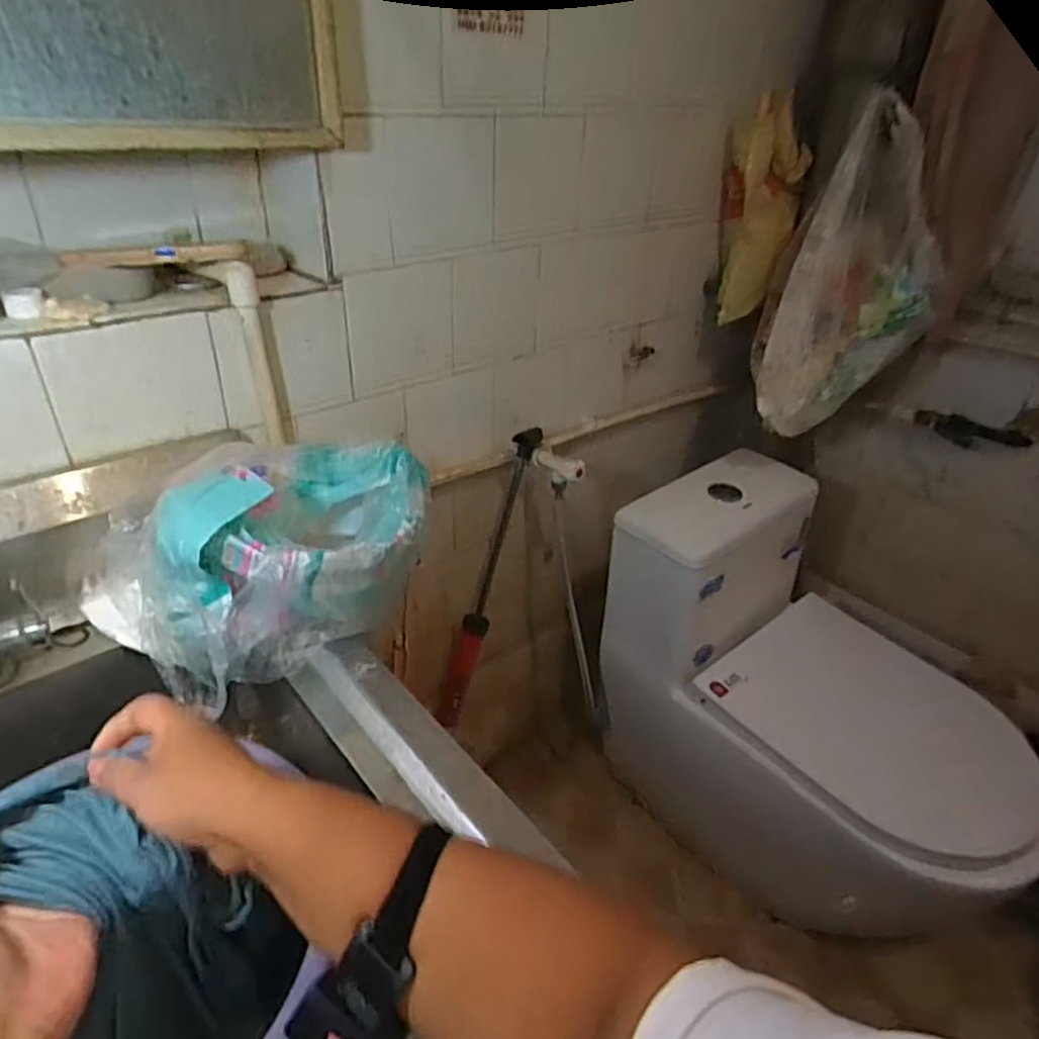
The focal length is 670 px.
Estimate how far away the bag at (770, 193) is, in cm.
112.0
